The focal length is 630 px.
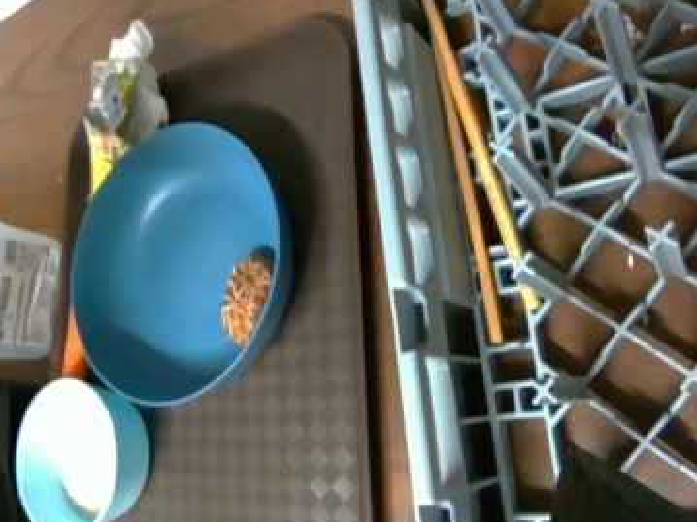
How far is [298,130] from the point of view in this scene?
0.460 m

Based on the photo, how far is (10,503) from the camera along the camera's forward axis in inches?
3.10

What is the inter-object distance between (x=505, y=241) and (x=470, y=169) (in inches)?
1.97

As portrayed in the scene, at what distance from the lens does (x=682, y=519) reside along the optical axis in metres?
0.073

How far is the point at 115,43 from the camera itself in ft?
1.692

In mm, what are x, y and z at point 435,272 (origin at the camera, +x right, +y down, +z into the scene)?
(43, 6, 324)

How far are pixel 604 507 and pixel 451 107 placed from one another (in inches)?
12.68

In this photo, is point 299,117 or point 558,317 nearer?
point 558,317

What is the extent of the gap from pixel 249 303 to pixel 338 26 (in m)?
0.209

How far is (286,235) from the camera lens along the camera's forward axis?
0.409m

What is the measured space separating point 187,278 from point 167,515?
0.180 m

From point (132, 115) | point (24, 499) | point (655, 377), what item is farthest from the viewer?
point (132, 115)

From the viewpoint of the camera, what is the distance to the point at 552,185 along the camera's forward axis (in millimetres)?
351

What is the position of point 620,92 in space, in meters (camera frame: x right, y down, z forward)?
(0.140, -0.088, 0.343)

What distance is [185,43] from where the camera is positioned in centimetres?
54.0

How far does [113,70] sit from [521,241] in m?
0.344

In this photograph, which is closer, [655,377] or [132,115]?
[655,377]

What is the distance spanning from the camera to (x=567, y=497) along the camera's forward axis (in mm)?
89

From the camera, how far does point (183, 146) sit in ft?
1.522

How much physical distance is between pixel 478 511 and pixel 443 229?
0.145 metres

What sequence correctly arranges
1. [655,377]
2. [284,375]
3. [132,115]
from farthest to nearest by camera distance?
[132,115]
[284,375]
[655,377]

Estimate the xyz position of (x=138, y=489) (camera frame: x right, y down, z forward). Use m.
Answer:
(-0.160, 0.175, 0.462)

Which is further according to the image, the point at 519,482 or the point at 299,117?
the point at 299,117
